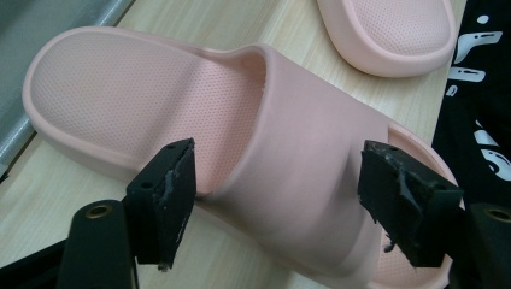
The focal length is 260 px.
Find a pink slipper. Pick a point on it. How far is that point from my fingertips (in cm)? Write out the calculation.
Where the fingertips would meet: pixel (277, 161), depth ≈ 11.4 cm
Pink slipper: pixel (393, 35), depth ≈ 17.1 cm
Ahead = object depth - fingertip depth = 17.1 - 11.4 = 5.7 cm
Right of the fingertips ≈ 8.1 cm
Down from the fingertips ≈ -7.9 cm
Straight-line distance = √(ahead² + right² + down²) = √(5.7² + 8.1² + (-7.9)²) = 12.7 cm
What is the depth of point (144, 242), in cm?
6.9
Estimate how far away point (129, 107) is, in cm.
15.5
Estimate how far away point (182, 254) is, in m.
0.157
